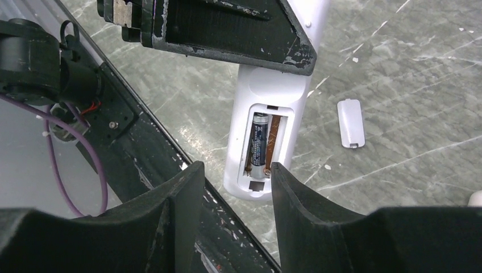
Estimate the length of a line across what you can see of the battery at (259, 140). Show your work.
Actual size ~ 4.4 cm
Edges: (257, 178), (261, 113)
Apparent size = sqrt((261 - 257)**2 + (178 - 113)**2) = 65 px
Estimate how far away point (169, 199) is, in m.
0.087
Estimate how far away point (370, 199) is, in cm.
30.1
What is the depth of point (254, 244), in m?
0.329
